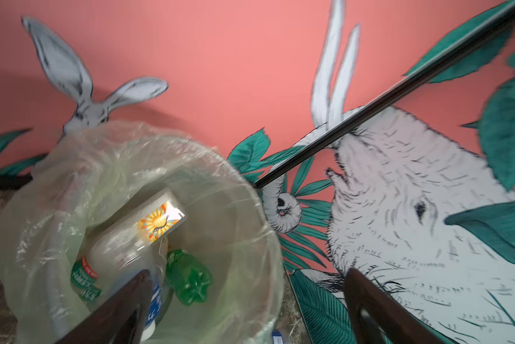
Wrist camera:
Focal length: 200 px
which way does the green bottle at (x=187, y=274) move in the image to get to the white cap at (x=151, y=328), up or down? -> down
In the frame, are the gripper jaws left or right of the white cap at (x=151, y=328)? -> right
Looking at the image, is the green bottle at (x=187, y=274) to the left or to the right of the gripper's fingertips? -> left
